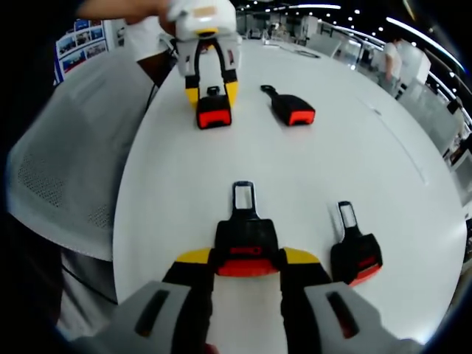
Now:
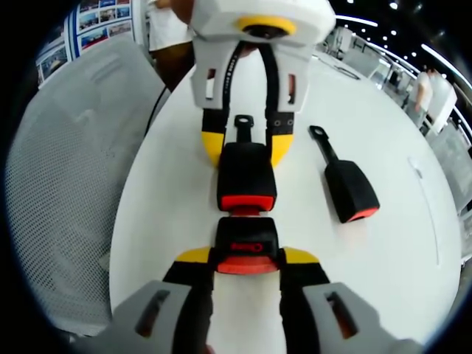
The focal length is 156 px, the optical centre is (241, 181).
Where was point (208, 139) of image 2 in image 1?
[189, 93]
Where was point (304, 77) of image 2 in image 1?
[235, 49]
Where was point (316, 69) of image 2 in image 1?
[275, 55]
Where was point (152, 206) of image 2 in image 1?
[156, 139]
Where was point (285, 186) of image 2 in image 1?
[243, 113]
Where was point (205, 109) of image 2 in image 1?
[186, 77]
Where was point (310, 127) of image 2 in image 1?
[261, 86]
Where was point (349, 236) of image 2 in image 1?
[298, 134]
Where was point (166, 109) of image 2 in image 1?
[158, 95]
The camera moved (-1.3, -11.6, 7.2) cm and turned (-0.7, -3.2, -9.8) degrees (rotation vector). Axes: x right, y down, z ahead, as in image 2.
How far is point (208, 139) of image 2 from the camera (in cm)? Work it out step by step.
Match in image 1: (189, 93)
Lens distortion: too large to triangulate
Depth by eye ≈ 13.7 cm
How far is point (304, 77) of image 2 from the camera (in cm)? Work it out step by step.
Match in image 1: (235, 49)
Lens distortion: too large to triangulate
Depth by eye ≈ 10.1 cm
